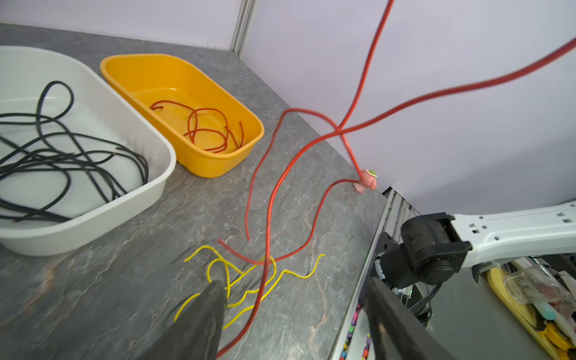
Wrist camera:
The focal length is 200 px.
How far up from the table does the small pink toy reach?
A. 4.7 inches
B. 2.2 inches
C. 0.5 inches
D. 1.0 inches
B. 2.2 inches
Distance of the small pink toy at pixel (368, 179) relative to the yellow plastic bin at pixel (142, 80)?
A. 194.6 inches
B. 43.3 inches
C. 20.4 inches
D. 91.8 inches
C. 20.4 inches
